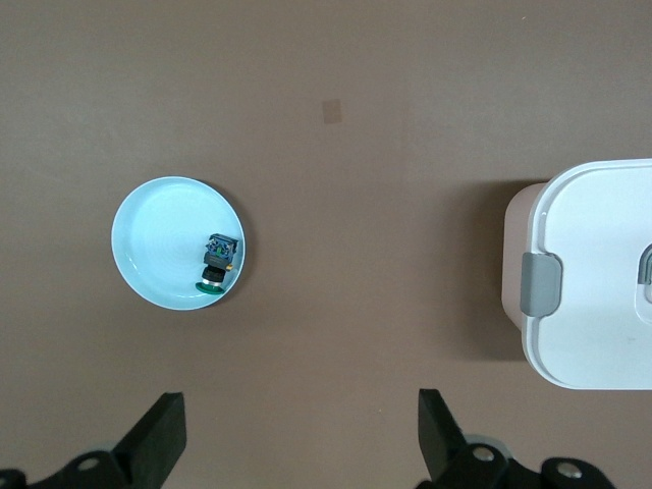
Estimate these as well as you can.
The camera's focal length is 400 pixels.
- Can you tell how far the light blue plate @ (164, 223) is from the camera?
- Estimated at 54.9 cm.
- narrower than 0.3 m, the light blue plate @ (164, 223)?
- yes
